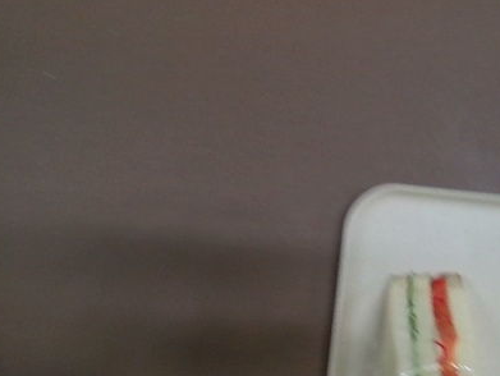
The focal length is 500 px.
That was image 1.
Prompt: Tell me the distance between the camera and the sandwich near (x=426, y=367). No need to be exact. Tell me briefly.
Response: I'd say 286 mm.

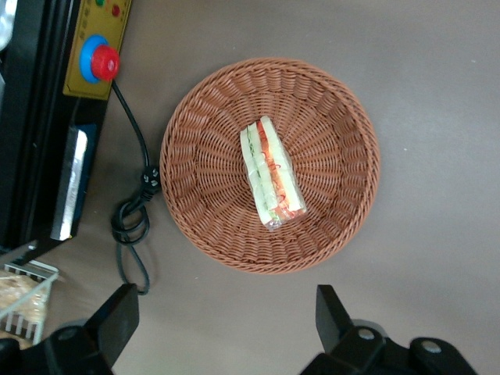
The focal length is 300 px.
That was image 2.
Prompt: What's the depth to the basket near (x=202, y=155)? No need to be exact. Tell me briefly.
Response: Maybe 447 mm.

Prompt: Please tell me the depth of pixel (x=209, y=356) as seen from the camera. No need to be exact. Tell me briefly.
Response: Looks like 542 mm.

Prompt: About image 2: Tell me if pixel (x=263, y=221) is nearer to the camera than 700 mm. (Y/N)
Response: Y

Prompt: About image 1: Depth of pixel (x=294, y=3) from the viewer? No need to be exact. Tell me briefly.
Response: I'd estimate 361 mm.

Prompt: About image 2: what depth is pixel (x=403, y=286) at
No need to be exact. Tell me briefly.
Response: It's 484 mm away.

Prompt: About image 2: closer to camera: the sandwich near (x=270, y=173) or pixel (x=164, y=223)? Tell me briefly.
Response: The sandwich near (x=270, y=173) sits closer.

